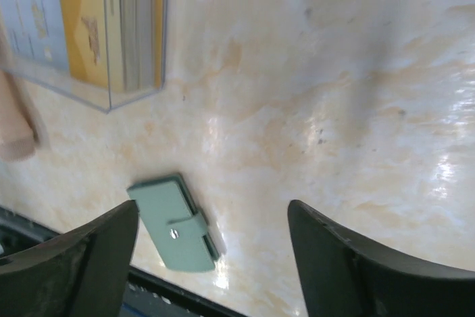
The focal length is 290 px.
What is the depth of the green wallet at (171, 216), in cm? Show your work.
True span ≈ 11.0 cm
Opposite edges: (153, 180), (200, 271)
Span in the image = sqrt((200 - 153)^2 + (271 - 180)^2) = 102 px
Distance = focal length * true span / span in the image = 290 * 11.0 / 102 = 31.3 cm
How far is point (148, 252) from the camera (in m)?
0.372
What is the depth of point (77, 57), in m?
0.236
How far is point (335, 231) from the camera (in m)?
0.101
